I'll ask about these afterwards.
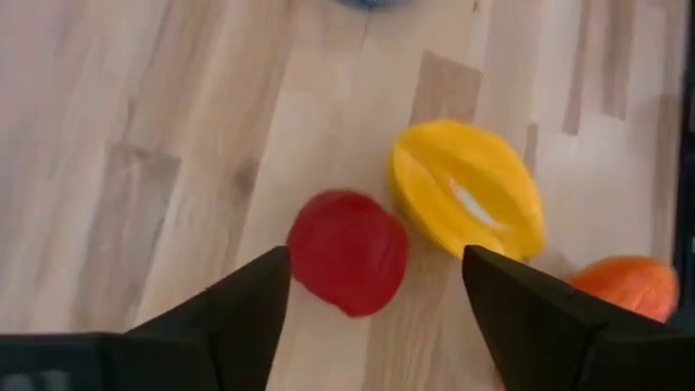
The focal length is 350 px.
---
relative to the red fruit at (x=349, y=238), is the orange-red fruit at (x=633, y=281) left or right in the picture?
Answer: right
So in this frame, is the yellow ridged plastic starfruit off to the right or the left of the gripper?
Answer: right
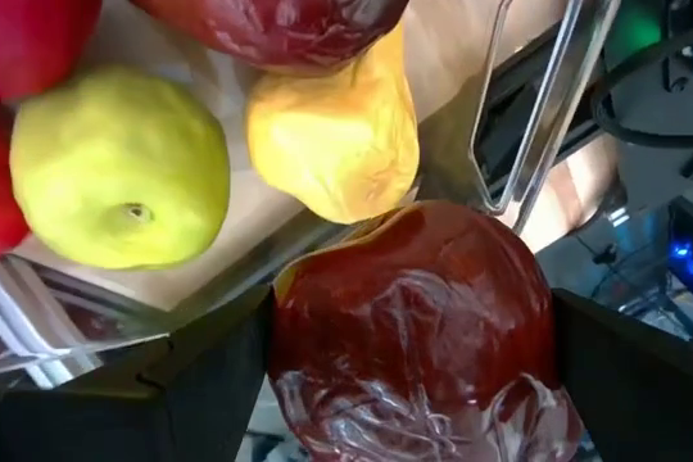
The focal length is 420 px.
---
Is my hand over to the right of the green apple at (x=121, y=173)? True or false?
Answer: true
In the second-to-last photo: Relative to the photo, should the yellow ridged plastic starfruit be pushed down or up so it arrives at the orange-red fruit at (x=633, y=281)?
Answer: down
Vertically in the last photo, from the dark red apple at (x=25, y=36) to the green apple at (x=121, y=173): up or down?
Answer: down
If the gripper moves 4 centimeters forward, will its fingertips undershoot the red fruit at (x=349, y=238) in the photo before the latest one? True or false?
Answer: true
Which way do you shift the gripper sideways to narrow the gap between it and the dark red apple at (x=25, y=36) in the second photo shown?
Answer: left
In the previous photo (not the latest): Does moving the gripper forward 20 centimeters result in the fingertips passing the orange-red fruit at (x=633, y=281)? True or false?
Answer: true
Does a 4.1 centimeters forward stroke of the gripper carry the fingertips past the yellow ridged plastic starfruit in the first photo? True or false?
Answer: false
